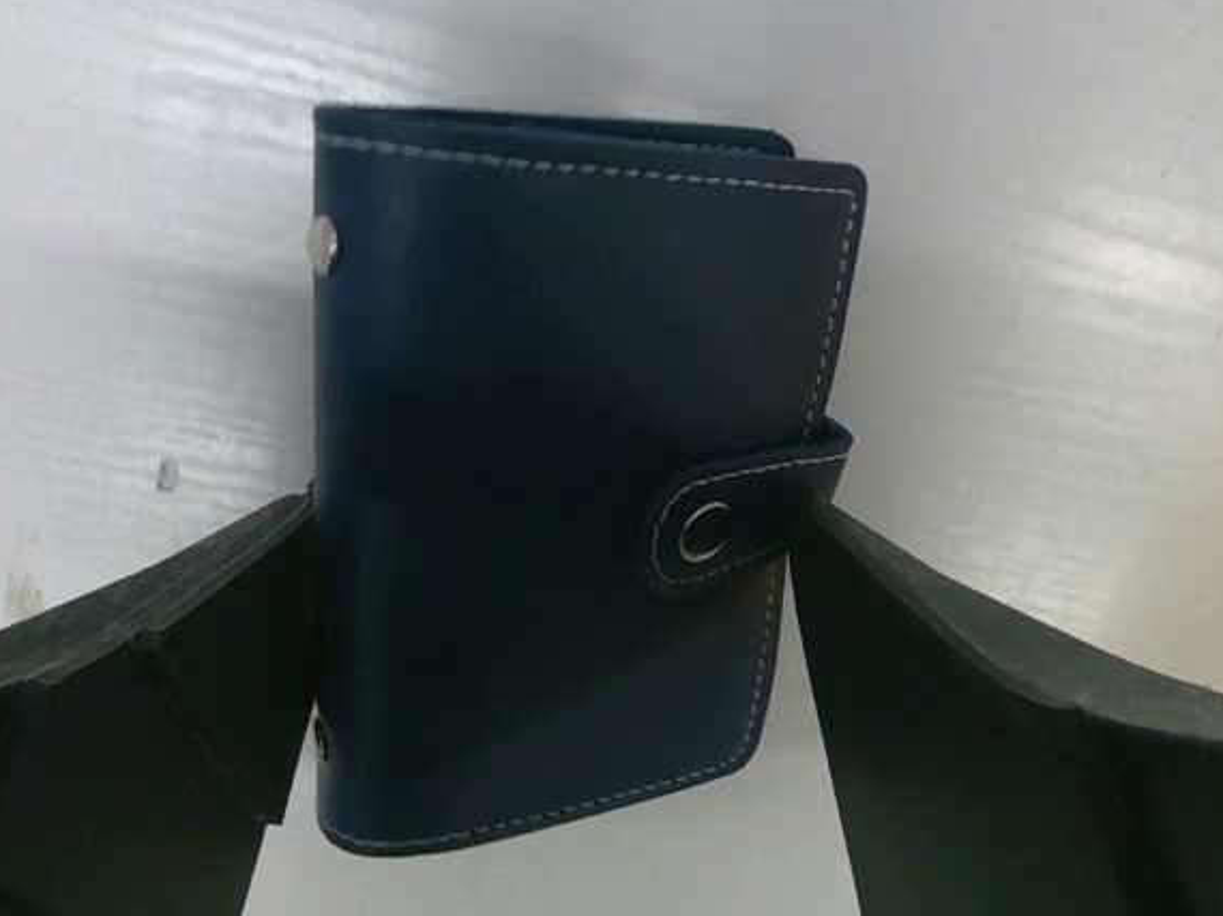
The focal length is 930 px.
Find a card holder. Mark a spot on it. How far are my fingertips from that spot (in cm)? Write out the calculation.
Where the fingertips would meet: pixel (560, 515), depth ≈ 14.9 cm
Card holder: pixel (586, 271), depth ≈ 11.3 cm
Forward = object depth - fingertip depth = 11.3 - 14.9 = -3.6 cm
Right of the fingertips ≈ 0.4 cm
Down from the fingertips ≈ -3.4 cm
Straight-line distance = √(forward² + right² + down²) = √((-3.6)² + 0.4² + (-3.4)²) = 5.0 cm
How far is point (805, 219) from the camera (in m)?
0.124
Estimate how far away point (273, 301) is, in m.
0.142
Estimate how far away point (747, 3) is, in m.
0.134
